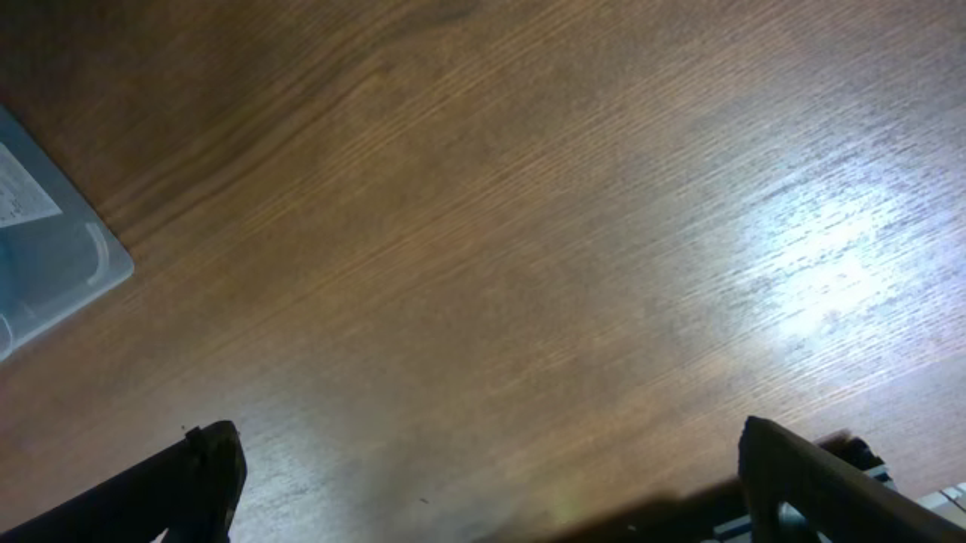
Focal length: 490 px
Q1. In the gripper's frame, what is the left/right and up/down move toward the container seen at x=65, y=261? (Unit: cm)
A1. 22.5 cm to the left, 3.4 cm down.

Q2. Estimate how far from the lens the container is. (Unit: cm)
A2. 26.3 cm.

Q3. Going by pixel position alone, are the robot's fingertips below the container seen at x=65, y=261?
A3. Yes.

